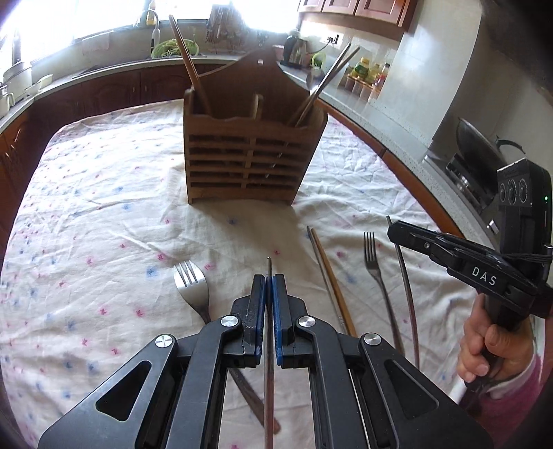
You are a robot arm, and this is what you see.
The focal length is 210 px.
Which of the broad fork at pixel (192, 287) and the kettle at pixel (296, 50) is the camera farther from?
The kettle
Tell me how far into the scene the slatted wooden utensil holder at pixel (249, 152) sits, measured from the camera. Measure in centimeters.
21.8 cm
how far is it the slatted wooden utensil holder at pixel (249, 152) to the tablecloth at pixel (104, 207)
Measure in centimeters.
20.0 cm
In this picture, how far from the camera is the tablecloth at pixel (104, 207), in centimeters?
21.9 cm
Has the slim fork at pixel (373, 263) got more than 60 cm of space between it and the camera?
No
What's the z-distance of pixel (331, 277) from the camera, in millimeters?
230 mm
